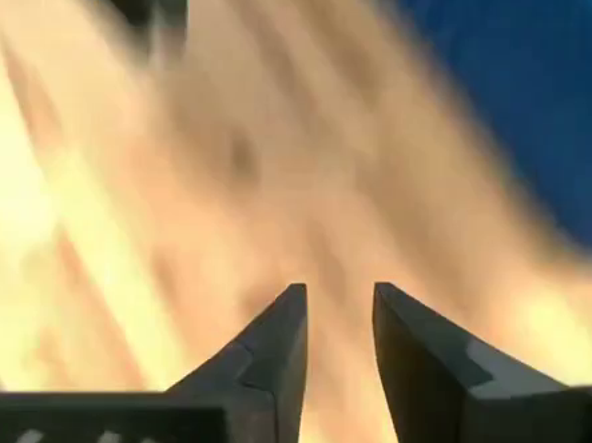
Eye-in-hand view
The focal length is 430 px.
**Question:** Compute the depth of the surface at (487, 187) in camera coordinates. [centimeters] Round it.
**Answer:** 40 cm

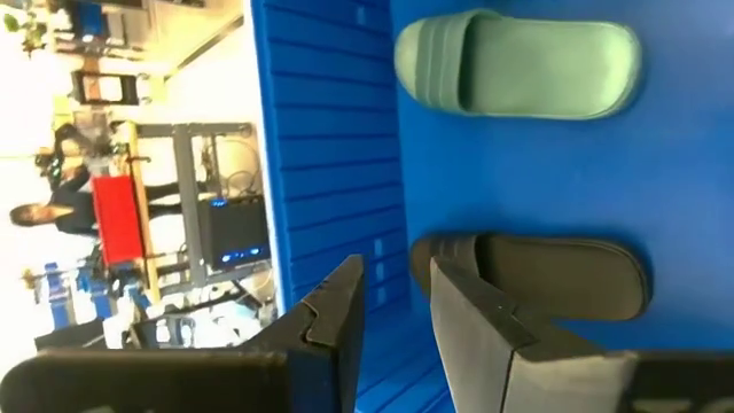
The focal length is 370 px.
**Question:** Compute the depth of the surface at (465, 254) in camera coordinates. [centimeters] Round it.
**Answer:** 42 cm

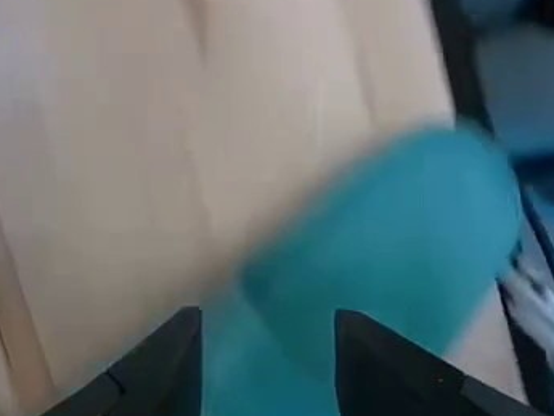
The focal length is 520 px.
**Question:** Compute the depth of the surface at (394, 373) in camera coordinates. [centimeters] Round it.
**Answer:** 8 cm

